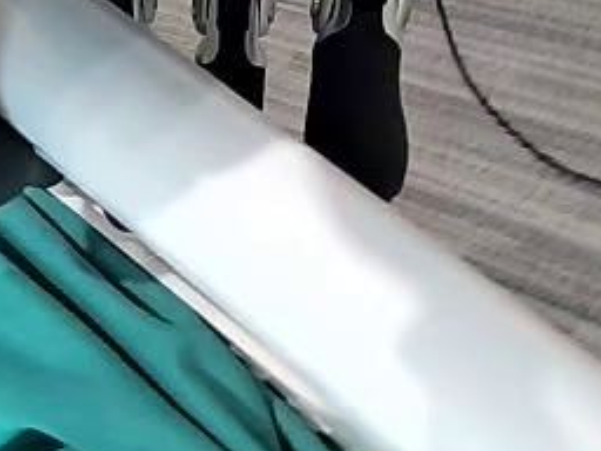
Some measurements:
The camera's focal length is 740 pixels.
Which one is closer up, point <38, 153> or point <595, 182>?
point <38, 153>
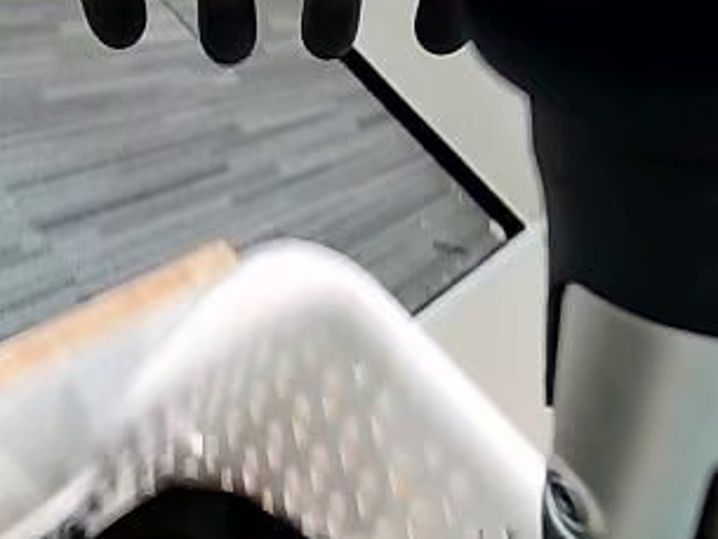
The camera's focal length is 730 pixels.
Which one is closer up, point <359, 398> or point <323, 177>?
point <359, 398>
